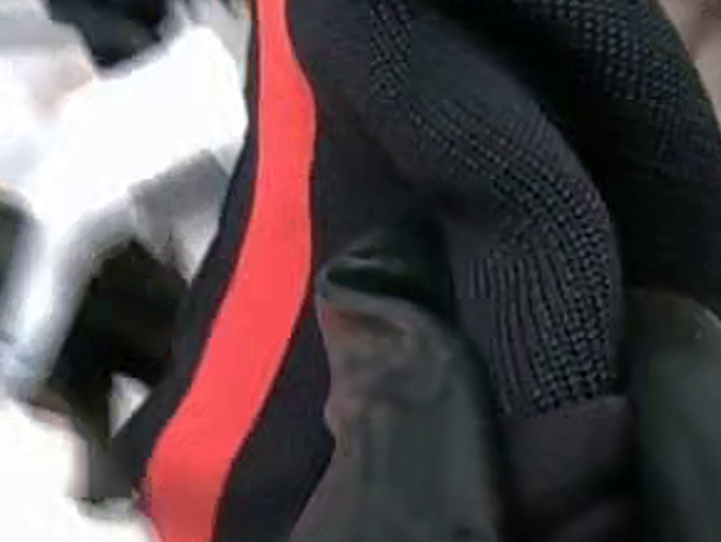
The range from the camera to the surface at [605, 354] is 7.1 cm.
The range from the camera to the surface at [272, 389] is 13.7 cm.
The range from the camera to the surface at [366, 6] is 7.9 cm.
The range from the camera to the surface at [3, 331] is 27.4 cm.
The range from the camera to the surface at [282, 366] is 13.5 cm.
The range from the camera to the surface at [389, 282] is 8.0 cm.
